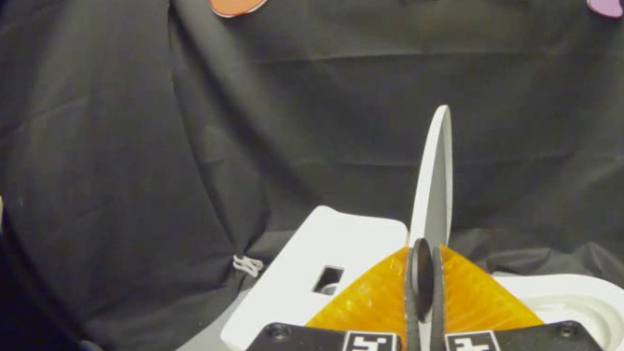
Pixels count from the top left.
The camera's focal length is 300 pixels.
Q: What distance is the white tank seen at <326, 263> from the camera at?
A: about 47.2 cm
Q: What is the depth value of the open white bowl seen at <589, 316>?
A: about 37.5 cm
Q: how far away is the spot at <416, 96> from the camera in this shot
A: about 84.3 cm
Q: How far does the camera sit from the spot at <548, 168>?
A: about 80.5 cm
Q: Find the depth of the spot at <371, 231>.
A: about 54.2 cm
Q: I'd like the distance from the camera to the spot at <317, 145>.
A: about 109.6 cm
